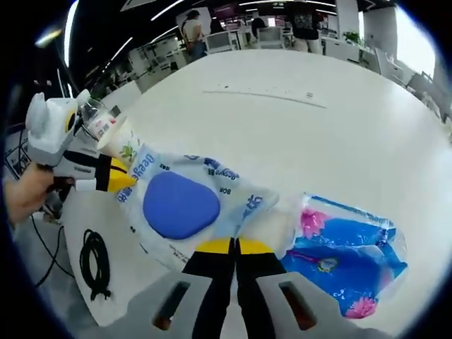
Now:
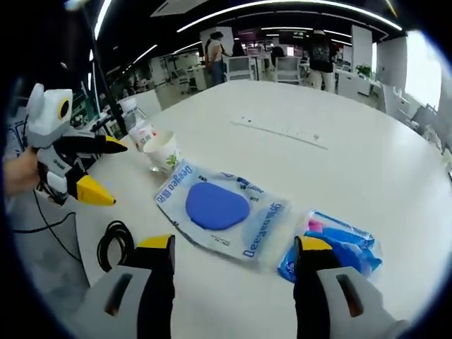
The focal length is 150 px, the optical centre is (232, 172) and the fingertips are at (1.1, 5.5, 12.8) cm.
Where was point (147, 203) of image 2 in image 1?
[113, 205]
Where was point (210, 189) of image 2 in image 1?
[171, 181]
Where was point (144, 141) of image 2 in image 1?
[102, 133]
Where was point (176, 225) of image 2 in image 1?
[134, 233]
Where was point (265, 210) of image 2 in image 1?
[241, 208]
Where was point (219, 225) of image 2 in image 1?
[180, 233]
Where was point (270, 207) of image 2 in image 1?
[248, 202]
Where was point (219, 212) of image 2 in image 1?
[181, 213]
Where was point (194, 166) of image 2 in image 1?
[156, 153]
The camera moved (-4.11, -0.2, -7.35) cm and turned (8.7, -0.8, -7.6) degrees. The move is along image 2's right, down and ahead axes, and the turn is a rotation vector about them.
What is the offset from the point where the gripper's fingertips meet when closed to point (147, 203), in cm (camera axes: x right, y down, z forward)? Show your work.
In image 1: (113, 205)
Lens distortion: too large to triangulate
Estimated depth ≈ 25.8 cm
Right of the camera ≈ -16.9 cm
Down from the camera ≈ 6.3 cm
From the fingertips = (right, down, depth) - fingertips = (-16.9, 6.3, 25.8) - (1.1, 5.5, 12.8) = (-18.0, 0.8, 13.0) cm
Would closing now pinch that exact spot? no
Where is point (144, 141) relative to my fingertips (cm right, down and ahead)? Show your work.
In image 1: (102, 133)
Lens distortion: too large to triangulate
Estimated depth ≈ 26.7 cm
Right of the camera ≈ -18.4 cm
Down from the camera ≈ -6.4 cm
From the fingertips = (right, down, depth) - fingertips = (-18.4, -6.4, 26.7) - (1.1, 5.5, 12.8) = (-19.5, -11.9, 13.9) cm
Would closing now pinch that exact spot? no
